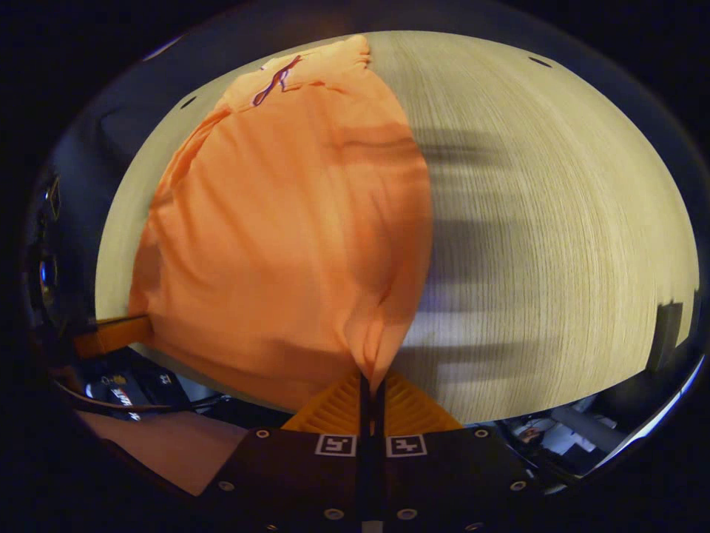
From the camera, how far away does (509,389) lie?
0.11 m

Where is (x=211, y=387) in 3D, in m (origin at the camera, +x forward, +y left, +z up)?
(0.158, 0.131, -0.120)

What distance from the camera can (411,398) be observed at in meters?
0.10

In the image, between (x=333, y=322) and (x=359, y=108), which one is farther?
(x=359, y=108)

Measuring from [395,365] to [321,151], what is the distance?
0.608ft

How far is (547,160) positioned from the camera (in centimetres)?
12.7

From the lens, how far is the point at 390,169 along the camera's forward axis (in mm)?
154

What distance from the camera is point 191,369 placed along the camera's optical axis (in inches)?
6.43

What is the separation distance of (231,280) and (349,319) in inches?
3.80

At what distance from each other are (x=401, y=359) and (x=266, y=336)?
0.302ft

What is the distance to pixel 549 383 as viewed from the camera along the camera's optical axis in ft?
0.34

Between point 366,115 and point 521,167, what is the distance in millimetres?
137

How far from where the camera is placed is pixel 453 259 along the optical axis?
0.450 ft

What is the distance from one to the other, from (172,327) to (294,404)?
0.448 ft

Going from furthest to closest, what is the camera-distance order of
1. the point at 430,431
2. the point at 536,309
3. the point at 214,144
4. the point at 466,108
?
1. the point at 214,144
2. the point at 466,108
3. the point at 536,309
4. the point at 430,431

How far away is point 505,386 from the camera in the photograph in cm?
11.4

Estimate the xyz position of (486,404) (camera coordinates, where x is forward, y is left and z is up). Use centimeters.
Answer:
(11.5, -8.6, -10.4)

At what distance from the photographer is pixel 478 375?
121 mm

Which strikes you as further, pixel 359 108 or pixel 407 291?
pixel 359 108

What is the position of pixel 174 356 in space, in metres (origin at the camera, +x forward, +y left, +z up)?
(0.167, 0.179, -0.097)

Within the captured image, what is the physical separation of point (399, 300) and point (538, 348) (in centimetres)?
10.4

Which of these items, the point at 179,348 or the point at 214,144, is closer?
the point at 179,348

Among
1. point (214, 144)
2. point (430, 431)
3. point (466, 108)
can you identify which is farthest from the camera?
point (214, 144)
